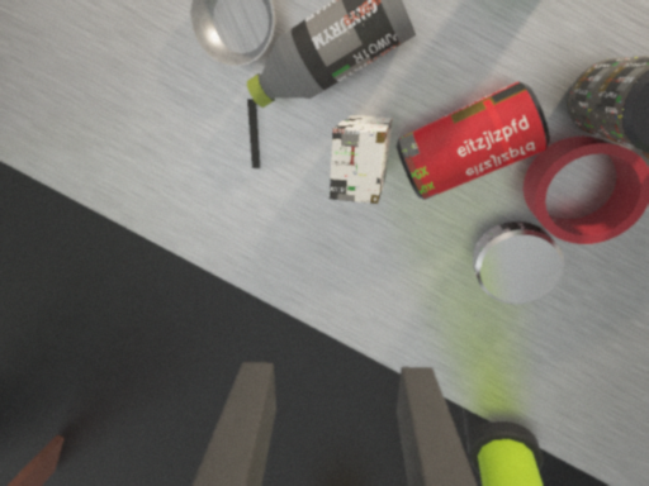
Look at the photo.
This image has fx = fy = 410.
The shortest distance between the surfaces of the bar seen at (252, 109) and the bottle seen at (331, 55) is 1.7 cm.
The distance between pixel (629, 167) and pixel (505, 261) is 13.4 cm.
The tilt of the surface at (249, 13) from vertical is 90 degrees.
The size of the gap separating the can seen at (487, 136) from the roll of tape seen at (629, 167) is 1.1 cm.
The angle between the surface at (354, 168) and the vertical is 90 degrees.
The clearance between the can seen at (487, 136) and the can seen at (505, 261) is 6.6 cm.
